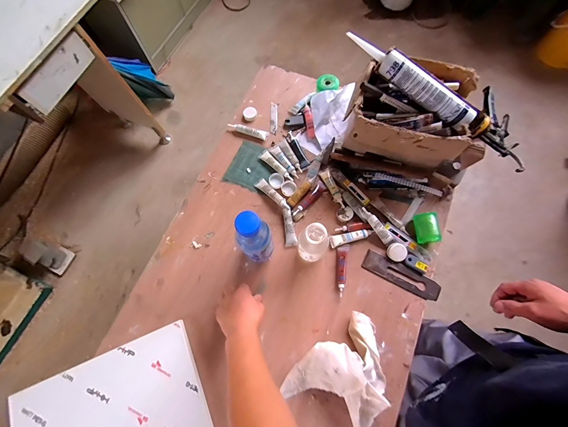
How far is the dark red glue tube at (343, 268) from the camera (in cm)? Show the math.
Endpoints: (345, 245), (340, 297)
Physical size ≈ 11.1 cm
Size in pixels = √((345 - 340)² + (297 - 245)²) = 52 px
Focal length ≈ 270 px
Depth = focal length × physical size / size in pixels = 270 × 11.1 / 52 = 57.6 cm
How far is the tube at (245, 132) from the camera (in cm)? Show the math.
Endpoints: (227, 124), (267, 137)
Physical size ≈ 11.0 cm
Size in pixels = √((267 - 227)² + (137 - 124)²) = 42 px
Depth = focal length × physical size / size in pixels = 270 × 11.0 / 42 = 70.7 cm
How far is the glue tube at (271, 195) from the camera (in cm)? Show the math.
Endpoints: (256, 183), (290, 209)
Physical size ≈ 10.2 cm
Size in pixels = √((290 - 256)² + (209 - 183)²) = 43 px
Depth = focal length × physical size / size in pixels = 270 × 10.2 / 43 = 64.0 cm
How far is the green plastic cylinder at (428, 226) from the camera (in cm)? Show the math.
Endpoints: (423, 212), (430, 243)
Physical size ≈ 7.1 cm
Size in pixels = √((430 - 423)² + (243 - 212)²) = 32 px
Depth = focal length × physical size / size in pixels = 270 × 7.1 / 32 = 59.9 cm
